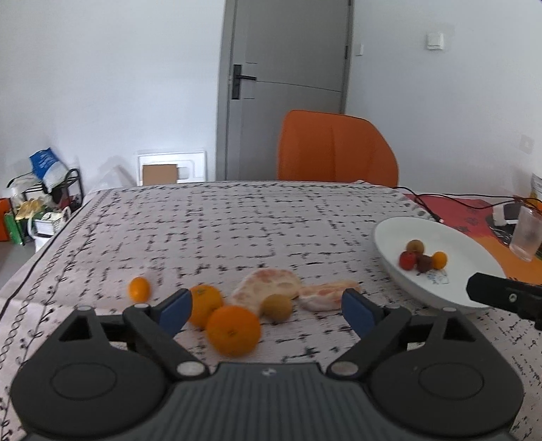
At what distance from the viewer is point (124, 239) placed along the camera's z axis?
32.2 cm

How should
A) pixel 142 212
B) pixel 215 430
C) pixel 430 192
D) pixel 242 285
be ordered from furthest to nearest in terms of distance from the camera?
pixel 430 192 → pixel 142 212 → pixel 242 285 → pixel 215 430

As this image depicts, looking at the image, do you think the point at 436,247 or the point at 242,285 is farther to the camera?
the point at 436,247

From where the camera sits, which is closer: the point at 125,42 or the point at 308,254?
the point at 308,254

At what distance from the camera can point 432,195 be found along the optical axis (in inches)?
25.58

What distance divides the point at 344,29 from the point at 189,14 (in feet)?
3.50

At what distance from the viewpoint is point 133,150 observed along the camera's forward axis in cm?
154.5

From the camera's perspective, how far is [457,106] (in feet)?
2.64

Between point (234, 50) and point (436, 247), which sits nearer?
point (436, 247)

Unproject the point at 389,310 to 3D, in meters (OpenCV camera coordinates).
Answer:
(0.049, 0.036, 0.095)

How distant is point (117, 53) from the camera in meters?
1.22

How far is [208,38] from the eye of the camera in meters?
1.33

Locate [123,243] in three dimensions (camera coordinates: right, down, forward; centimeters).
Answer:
(-19.9, 3.0, 31.3)

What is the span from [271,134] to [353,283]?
1.59 meters

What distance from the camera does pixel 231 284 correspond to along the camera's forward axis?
10.60 inches

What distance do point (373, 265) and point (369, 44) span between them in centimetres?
162.7

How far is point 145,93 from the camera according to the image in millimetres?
1404

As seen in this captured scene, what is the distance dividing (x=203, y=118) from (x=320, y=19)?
42.37 inches

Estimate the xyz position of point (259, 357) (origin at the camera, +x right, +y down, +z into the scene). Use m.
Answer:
(-0.009, 0.110, 0.191)

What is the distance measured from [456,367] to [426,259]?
292 millimetres

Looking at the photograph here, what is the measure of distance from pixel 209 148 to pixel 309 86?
0.80m

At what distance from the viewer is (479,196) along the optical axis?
29.16 inches

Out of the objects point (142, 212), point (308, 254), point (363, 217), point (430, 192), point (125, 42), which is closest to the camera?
point (308, 254)
